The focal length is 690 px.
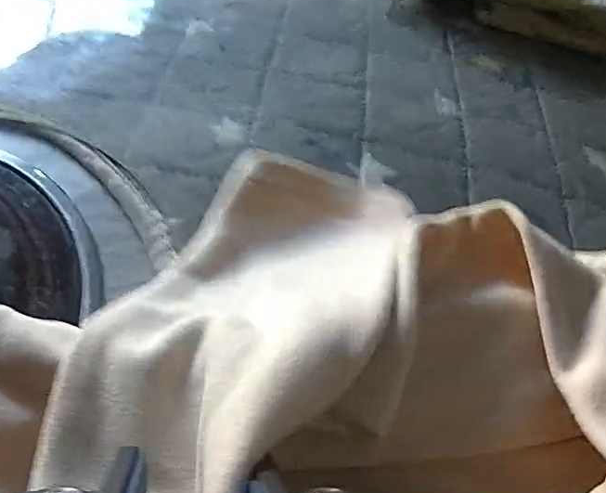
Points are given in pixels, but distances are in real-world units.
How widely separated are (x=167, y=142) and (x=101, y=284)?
9.4 cm

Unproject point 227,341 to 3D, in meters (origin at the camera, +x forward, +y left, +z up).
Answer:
(0.177, 0.019, -0.024)

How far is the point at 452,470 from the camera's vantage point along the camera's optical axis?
0.193 metres

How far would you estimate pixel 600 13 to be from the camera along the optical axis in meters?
0.459

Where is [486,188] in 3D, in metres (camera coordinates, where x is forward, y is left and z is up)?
(0.331, -0.090, 0.029)

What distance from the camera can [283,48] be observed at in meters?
0.409

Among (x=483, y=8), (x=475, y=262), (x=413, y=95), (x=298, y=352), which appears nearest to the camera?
(x=298, y=352)

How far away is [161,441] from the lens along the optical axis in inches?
6.38

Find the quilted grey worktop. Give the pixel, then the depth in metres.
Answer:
(376, 91), 0.384 metres

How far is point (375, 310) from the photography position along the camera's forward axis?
185mm

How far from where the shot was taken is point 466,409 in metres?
0.200

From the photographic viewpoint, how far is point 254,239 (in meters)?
0.240

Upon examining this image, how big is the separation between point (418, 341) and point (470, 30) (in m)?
0.338

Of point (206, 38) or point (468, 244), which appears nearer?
point (468, 244)

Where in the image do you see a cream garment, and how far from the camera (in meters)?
(376, 351), 0.183 meters

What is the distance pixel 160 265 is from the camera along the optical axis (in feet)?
0.873

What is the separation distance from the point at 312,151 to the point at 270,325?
163mm

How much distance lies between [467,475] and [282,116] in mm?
215

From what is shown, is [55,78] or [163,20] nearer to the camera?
[55,78]
